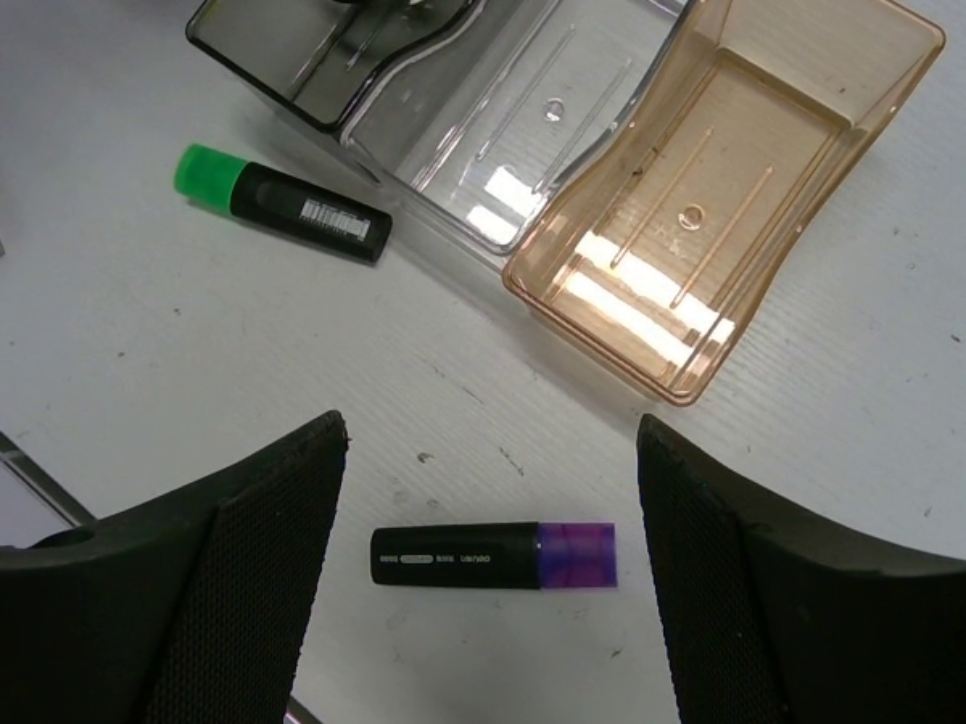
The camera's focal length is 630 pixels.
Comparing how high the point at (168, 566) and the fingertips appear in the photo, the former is lower.
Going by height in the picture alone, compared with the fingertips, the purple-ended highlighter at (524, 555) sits lower.
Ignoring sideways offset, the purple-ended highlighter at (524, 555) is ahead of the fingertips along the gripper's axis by 0.019 m.
